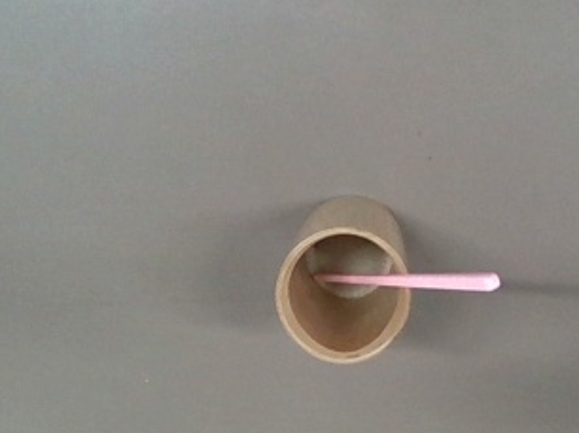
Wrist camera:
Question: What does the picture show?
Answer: A pink stick-like object rests in an open brown cylindrical container on a plain grey surface.

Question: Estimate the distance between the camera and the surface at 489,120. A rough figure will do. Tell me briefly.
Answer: Depth: 52 cm.

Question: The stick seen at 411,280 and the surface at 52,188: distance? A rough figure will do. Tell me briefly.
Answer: About 31 cm, straight-line.

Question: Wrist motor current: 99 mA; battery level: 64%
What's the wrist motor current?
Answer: 99 mA

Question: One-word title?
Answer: Container

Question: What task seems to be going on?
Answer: Perhaps putting a stick in or taking it out

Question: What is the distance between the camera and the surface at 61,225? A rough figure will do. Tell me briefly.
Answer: Roughly 58 cm from the viewpoint.

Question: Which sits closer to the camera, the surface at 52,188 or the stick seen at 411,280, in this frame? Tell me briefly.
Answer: The stick seen at 411,280, by the look of it.

